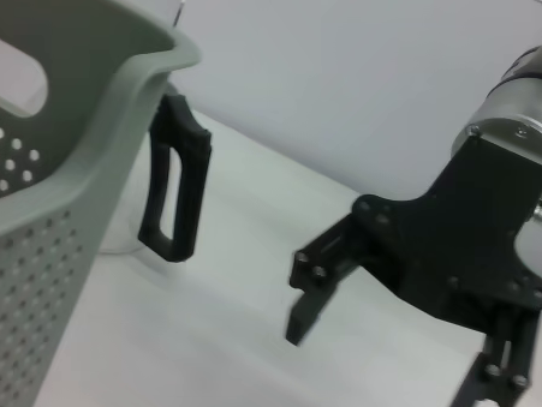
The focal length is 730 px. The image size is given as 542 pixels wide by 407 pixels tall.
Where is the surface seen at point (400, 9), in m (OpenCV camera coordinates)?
(0.141, -0.212, 0.812)

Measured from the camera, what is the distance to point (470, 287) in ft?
1.105

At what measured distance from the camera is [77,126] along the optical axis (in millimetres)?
300

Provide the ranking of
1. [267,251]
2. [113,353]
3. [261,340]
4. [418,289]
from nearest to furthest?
1. [418,289]
2. [113,353]
3. [261,340]
4. [267,251]

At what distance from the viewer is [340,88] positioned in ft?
2.802

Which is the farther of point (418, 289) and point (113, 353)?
point (113, 353)

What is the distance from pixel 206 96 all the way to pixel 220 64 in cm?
4.4

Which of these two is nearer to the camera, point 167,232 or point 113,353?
point 113,353

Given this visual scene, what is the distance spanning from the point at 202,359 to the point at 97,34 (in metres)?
0.223

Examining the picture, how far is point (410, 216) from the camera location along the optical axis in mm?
360

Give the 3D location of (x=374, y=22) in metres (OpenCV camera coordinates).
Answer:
(0.114, -0.201, 0.822)

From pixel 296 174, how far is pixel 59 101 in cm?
54.4

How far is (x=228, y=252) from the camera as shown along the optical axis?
58.1 centimetres

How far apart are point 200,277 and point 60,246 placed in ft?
0.978

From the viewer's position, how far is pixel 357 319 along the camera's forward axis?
56.9 cm

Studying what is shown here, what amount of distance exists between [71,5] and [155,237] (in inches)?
8.80

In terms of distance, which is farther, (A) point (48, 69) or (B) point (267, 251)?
(B) point (267, 251)

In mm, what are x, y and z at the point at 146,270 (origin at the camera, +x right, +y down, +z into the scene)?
(-87, 47, 505)

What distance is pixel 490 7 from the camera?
79.0 cm

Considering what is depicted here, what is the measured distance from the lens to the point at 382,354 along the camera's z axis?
0.536 meters

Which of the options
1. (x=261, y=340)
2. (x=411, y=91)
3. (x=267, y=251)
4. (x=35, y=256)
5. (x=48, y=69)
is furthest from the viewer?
(x=411, y=91)

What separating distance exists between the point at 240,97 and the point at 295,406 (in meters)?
0.518

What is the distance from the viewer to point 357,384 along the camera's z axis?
0.485 metres
